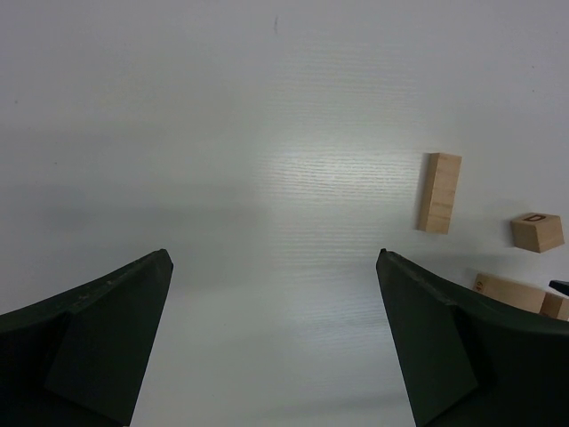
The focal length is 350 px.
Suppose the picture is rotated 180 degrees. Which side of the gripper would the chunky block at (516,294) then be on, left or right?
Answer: Left.
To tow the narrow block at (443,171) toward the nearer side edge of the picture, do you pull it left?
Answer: No.
